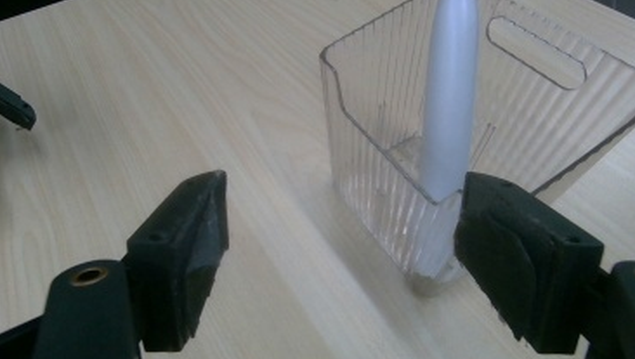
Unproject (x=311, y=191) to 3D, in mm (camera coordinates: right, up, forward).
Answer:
(-4, -8, 260)

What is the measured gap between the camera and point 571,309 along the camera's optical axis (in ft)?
0.227

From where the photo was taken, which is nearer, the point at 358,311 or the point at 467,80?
the point at 467,80

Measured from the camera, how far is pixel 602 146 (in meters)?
0.136

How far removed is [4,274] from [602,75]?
34.3 cm

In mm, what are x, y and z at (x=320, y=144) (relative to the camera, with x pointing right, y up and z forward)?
(2, 26, 282)

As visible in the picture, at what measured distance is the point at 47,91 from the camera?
0.330 metres

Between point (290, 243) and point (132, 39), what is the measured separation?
279mm

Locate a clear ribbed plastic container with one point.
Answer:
(375, 148)

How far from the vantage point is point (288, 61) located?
0.339 metres

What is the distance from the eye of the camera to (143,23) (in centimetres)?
38.3

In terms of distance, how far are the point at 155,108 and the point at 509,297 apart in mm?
303

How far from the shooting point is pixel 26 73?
344 millimetres

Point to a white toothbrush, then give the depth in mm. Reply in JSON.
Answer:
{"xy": [448, 73], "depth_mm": 184}

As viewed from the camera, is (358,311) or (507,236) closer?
(507,236)

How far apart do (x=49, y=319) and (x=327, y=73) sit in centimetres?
14.8

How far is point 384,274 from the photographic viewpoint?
22.6cm

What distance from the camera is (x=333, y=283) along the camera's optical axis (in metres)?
0.224

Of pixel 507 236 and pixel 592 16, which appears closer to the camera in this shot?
pixel 507 236
